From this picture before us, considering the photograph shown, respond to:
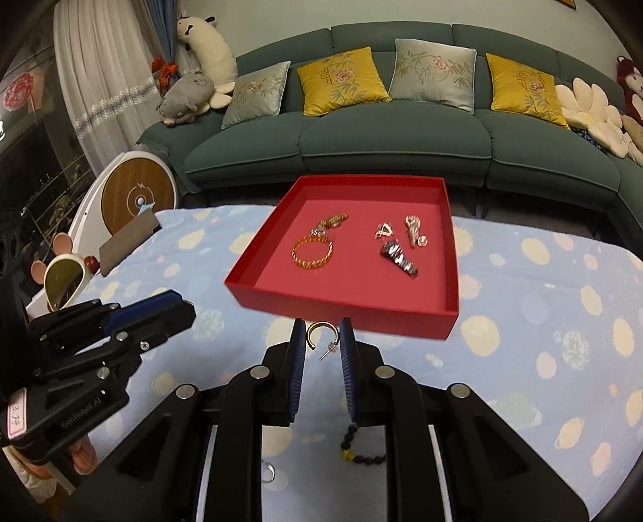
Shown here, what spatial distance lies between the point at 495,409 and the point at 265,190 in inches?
55.43

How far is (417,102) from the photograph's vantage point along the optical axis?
87.8 cm

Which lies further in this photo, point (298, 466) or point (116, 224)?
point (116, 224)

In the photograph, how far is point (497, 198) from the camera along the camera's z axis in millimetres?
911

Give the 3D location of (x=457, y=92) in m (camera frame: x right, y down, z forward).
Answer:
(0.600, -0.744, 0.779)

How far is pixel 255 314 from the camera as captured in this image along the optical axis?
11.12 inches

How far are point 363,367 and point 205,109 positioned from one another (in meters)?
1.58

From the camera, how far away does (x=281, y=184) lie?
53.85 inches

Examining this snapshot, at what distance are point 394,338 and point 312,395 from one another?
0.315 ft

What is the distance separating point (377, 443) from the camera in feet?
0.52

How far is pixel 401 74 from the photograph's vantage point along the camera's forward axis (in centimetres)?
88.5

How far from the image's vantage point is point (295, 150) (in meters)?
0.88

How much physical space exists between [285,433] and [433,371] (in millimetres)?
145

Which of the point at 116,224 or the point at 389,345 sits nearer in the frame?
the point at 389,345

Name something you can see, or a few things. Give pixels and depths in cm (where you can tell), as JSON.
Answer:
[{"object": "gold bracelet", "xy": [312, 252]}, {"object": "dark bead bracelet", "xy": [362, 450]}, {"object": "green sofa", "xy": [394, 137], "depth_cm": 72.9}, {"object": "matching hoop earring", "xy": [318, 324]}, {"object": "small mirror", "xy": [64, 281]}, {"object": "spotted blue tablecloth", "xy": [543, 321]}]

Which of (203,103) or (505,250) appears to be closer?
(505,250)

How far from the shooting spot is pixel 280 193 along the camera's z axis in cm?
129.8

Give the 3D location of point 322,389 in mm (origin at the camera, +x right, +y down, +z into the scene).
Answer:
(1, 119, 205)
